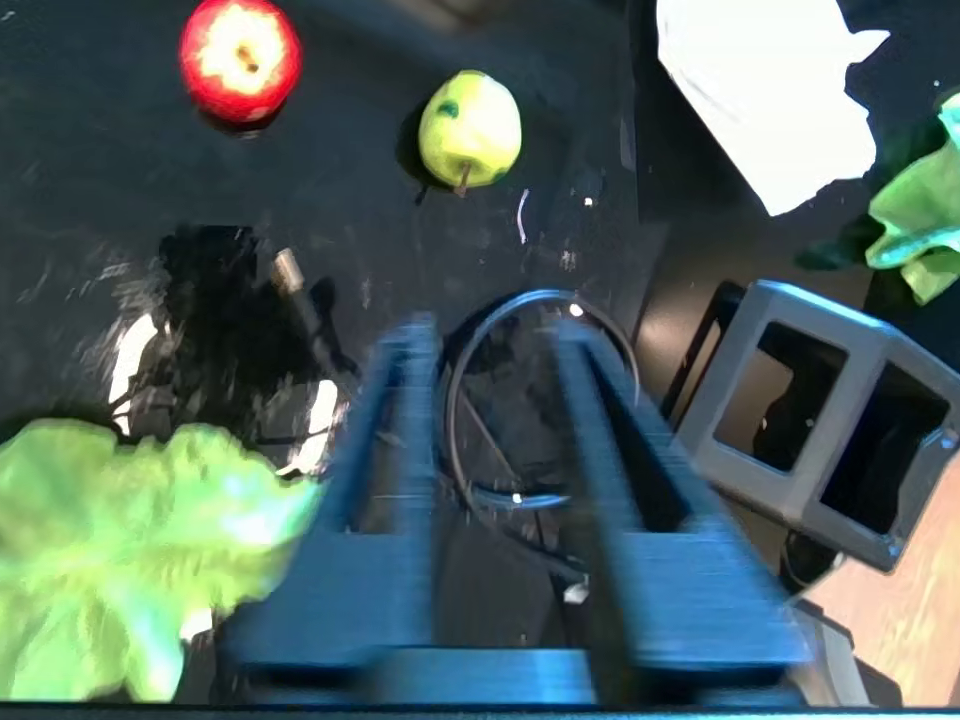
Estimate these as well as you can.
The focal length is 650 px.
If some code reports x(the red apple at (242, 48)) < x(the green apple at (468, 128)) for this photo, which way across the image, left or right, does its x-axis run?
right

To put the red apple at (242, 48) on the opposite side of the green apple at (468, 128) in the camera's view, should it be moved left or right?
right

